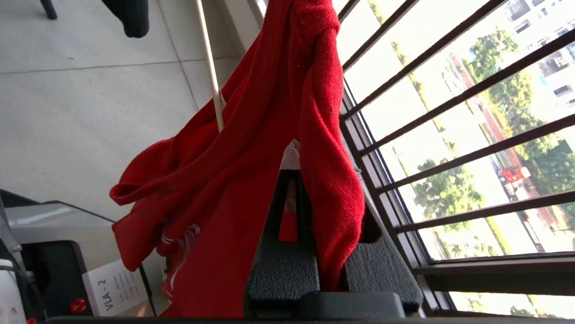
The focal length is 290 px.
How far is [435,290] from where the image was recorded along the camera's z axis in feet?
2.936

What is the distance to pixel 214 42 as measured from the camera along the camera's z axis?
4.050 feet

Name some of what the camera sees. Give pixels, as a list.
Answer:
- label (114,288)

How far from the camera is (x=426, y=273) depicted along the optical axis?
0.894 metres
